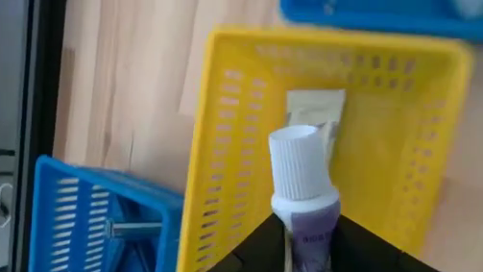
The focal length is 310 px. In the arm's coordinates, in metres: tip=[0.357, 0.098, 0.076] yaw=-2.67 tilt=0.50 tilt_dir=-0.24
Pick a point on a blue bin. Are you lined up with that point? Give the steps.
Blue bin: pixel (133, 211)
Going straight down, the gripper lands at: (308, 230)
Gap right in the picture: about -0.166 m
Gap up in the picture: about -0.013 m (as if seen from straight overhead; perspective puts the point's pixel above the landing spot)
Picture right, in the arm's axes = (cos(yaw), sin(yaw)) = (cos(-2.67), sin(-2.67)) = (-0.891, -0.454)
Picture up, in the arm's axes = (-sin(yaw), cos(yaw)) = (0.454, -0.891)
Move = gap right * picture right + gap up * picture up = -0.166 * (-0.891, -0.454) + (-0.013) * (0.454, -0.891) = (0.142, 0.087) m
New position = tip + move = (0.357, 0.098) + (0.142, 0.087) = (0.499, 0.185) m
Length of the move = sqrt(0.142^2 + 0.087^2) = 0.167 m
Lined up (within 0.02 m)? 0.167 >= 0.02, so no
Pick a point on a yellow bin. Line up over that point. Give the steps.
Yellow bin: pixel (402, 73)
Going straight down, the gripper lands at: (308, 230)
Gap right in the picture: about 0.029 m
Gap up in the picture: about 0.064 m
Picture right, in the arm's axes = (cos(yaw), sin(yaw)) = (cos(-2.67), sin(-2.67)) = (-0.891, -0.454)
Picture up, in the arm's axes = (-sin(yaw), cos(yaw)) = (0.454, -0.891)
Move = gap right * picture right + gap up * picture up = 0.029 * (-0.891, -0.454) + 0.064 * (0.454, -0.891) = (0.003, -0.070) m
New position = tip + move = (0.357, 0.098) + (0.003, -0.070) = (0.360, 0.028) m
Length of the move = sqrt(0.003^2 + (-0.070)^2) = 0.070 m
Lined up before moving (within 0.02 m)? 0.070 >= 0.02, so no
